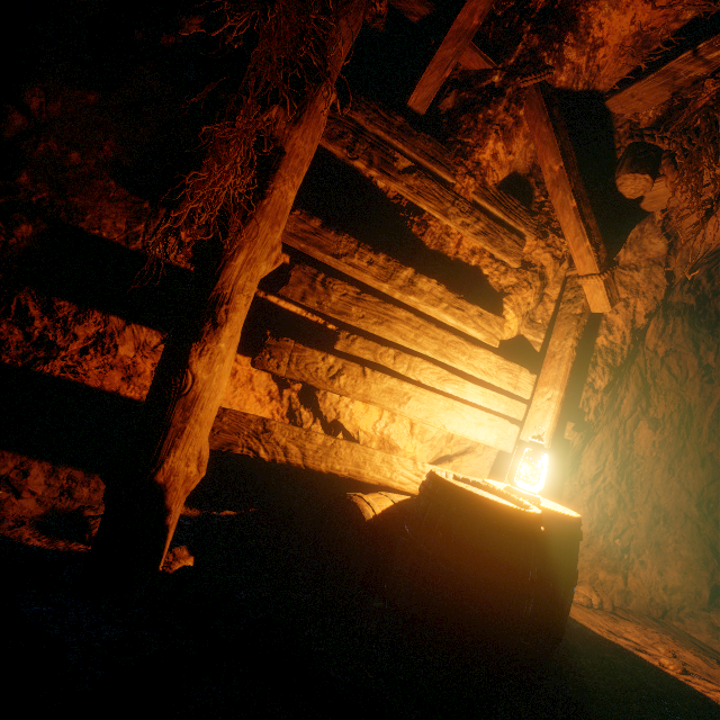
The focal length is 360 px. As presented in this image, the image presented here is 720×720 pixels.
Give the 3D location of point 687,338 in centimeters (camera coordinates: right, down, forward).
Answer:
(415, -28, 456)

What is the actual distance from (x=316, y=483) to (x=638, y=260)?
393 centimetres

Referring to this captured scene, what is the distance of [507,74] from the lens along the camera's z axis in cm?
255

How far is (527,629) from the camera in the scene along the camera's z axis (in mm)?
1976

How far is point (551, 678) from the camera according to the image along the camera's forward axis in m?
2.39

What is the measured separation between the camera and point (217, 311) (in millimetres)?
1807

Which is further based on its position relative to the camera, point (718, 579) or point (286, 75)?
point (718, 579)

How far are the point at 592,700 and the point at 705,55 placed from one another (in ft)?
13.8

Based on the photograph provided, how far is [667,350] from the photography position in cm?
448

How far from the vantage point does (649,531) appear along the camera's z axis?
453cm

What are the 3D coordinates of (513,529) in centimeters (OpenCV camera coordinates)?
(71, 78, 167)

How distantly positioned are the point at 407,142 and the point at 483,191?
737mm

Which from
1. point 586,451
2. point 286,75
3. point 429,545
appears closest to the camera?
point 429,545

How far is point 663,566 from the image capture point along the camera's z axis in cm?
446

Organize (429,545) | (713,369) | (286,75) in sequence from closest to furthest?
1. (429,545)
2. (286,75)
3. (713,369)

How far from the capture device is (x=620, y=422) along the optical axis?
14.3 feet

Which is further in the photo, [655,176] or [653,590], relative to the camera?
[653,590]

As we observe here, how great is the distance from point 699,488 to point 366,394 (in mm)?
5102

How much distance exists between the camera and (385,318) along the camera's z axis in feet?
8.45

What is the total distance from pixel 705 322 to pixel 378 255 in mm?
4838

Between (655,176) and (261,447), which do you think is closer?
(261,447)

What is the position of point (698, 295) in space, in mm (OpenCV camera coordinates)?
(4218, -807, 4492)

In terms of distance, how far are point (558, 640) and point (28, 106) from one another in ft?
13.8
